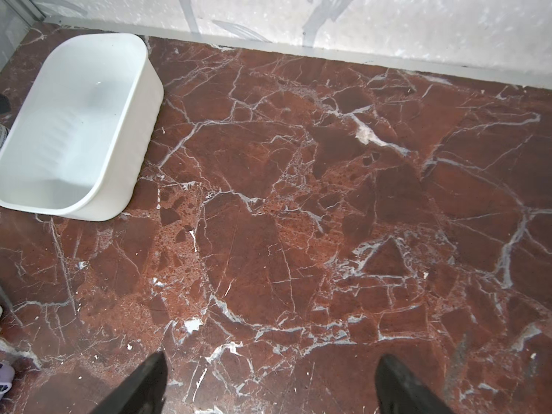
- the white tub at pixel (72, 154) approach-axis distance ahead of gripper: 0.323 m
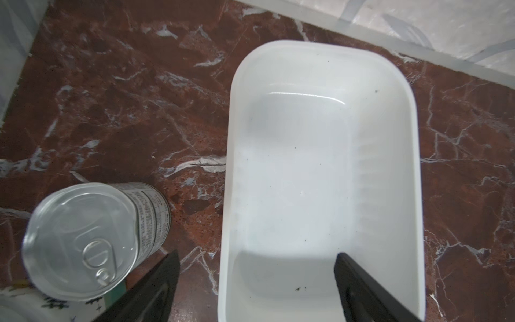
- the white tub at pixel (322, 175) approach-axis distance ahead of gripper: 0.122 m
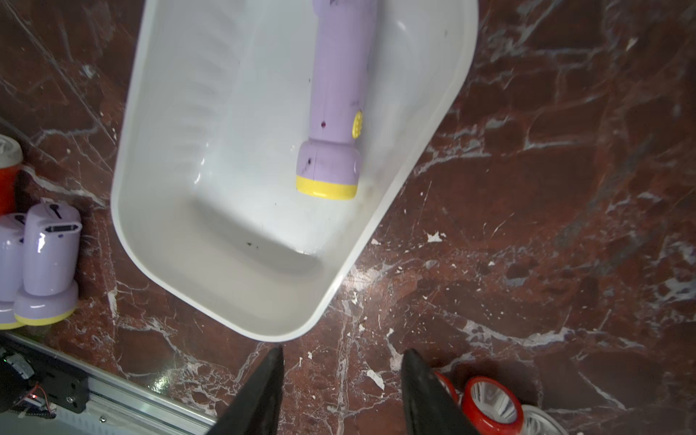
- the shallow white tub at pixel (252, 248) approach-axis distance ahead of gripper: 0.136 m
